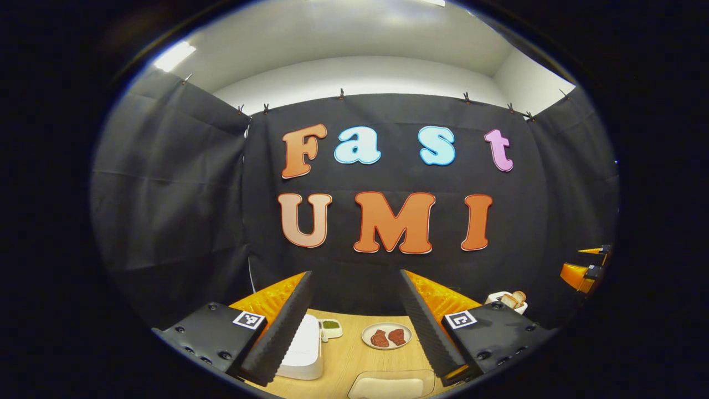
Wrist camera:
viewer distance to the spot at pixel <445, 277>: 67.7 cm
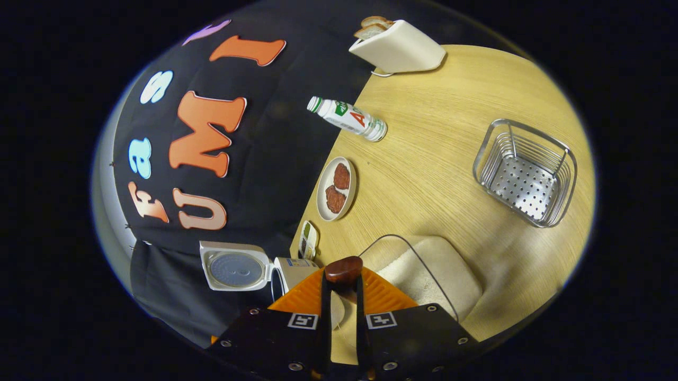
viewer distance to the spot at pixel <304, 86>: 49.4 cm
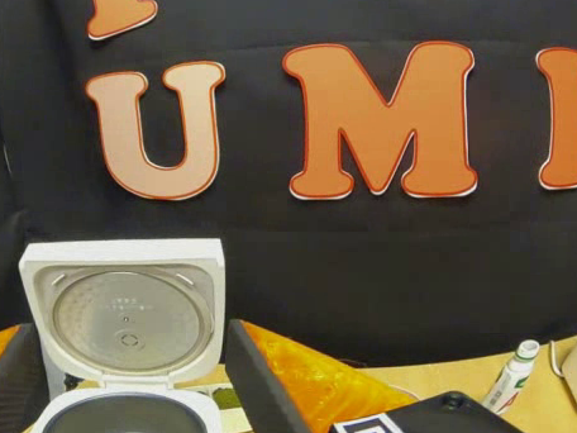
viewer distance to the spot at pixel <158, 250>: 40.9 cm
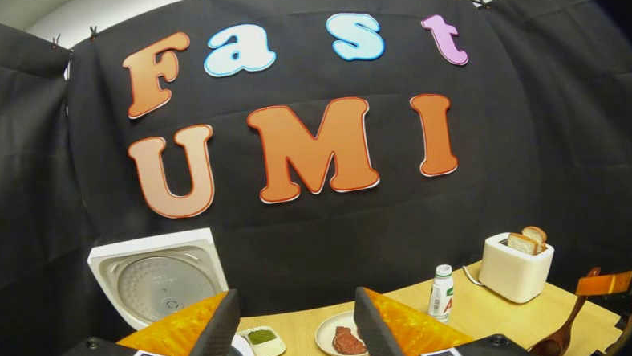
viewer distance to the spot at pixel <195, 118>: 71.1 cm
